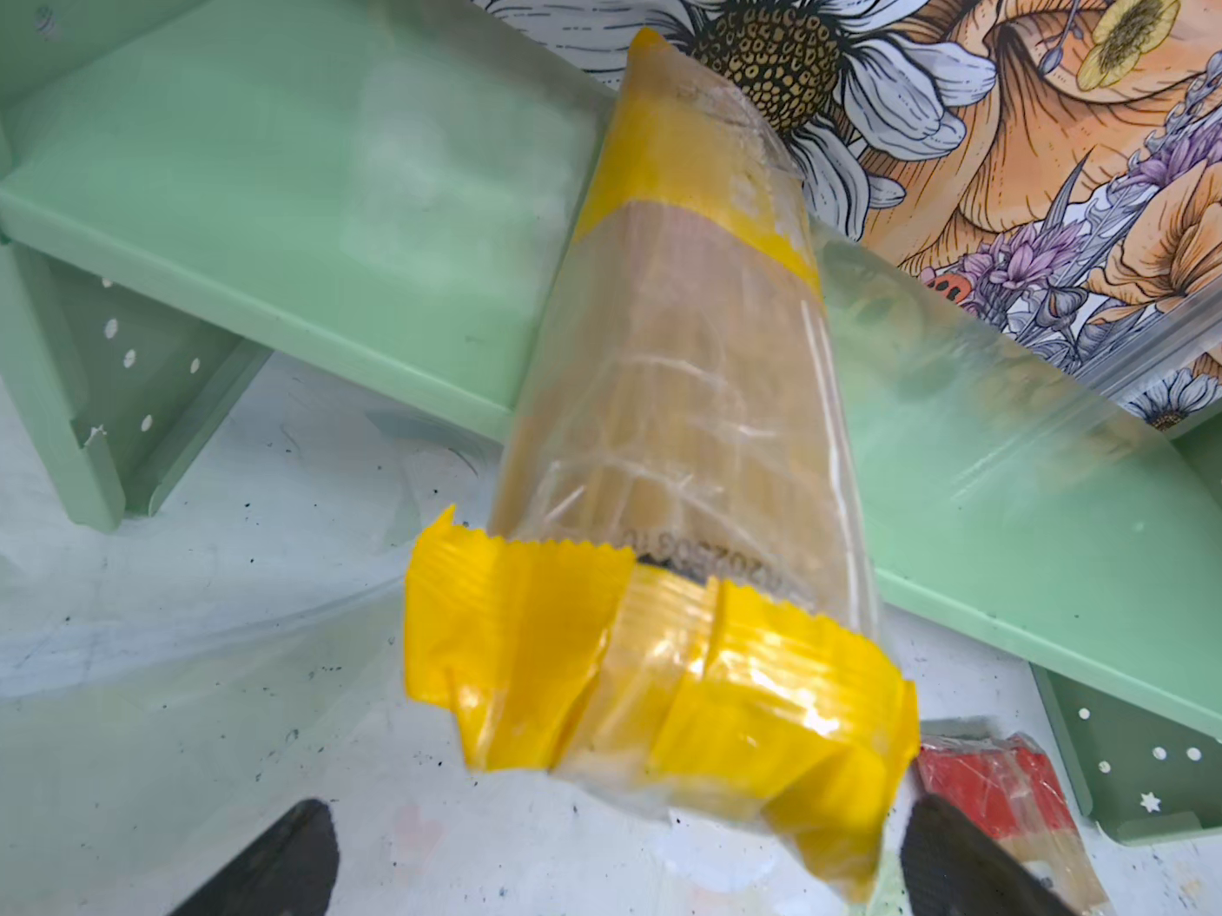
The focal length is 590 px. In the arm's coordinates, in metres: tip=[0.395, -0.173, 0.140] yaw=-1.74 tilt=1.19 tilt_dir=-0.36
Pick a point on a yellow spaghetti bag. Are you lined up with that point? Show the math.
Yellow spaghetti bag: pixel (641, 645)
Spot straight below the gripper: (618, 840)
Offset right in the picture ≈ -0.014 m (as if seen from straight overhead; perspective puts the point's pixel right of the landing spot)
Offset up in the picture ≈ 0.014 m
Picture right, in the arm's axes = (cos(yaw), sin(yaw)) = (cos(-1.74), sin(-1.74)) = (-0.168, -0.986)
Picture up, in the arm's axes = (-sin(yaw), cos(yaw)) = (0.986, -0.168)
Move = offset right × picture right + offset up × picture up = -0.014 × (-0.168, -0.986) + 0.014 × (0.986, -0.168) = (0.016, 0.011) m
Target = tip + move = (0.395, -0.173) + (0.016, 0.011) = (0.411, -0.162) m
Length of the move = √(0.016² + 0.011²) = 0.019 m
Lined up (within 0.02 m)? 0.019 < 0.02, so yes
